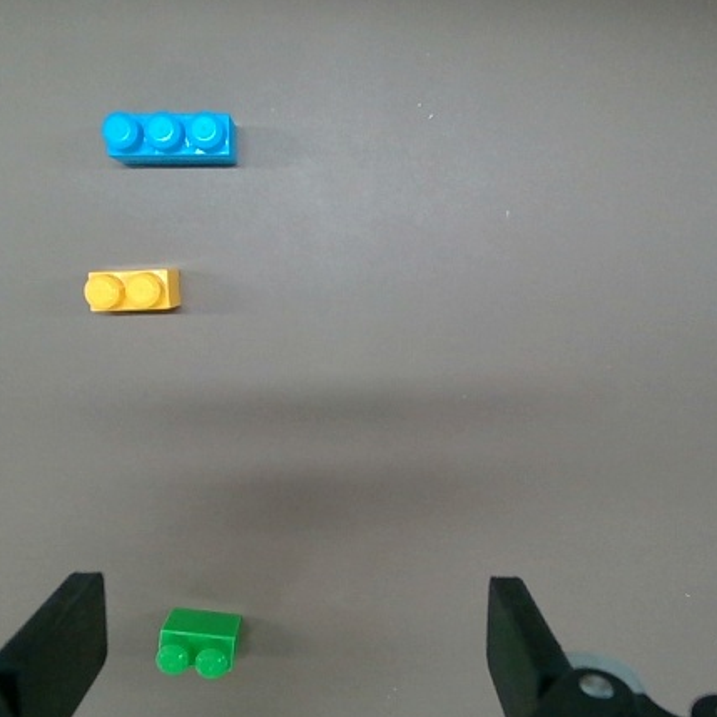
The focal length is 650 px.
Which vertical direction in the image is the blue brick at [159, 137] from the yellow block at [144, 288]? Answer up or down.
Up.
Toward the blue brick at [159, 137], how far does the green two-stud brick at [196, 639] need to go in each camera direction: left/right, up/down, forward/back?
0.6 inches to the left; 15.7 inches up; 2.1 inches back.
Can you tell me which way the gripper should slide sideways to line up with the yellow block at [144, 288]?
Left.
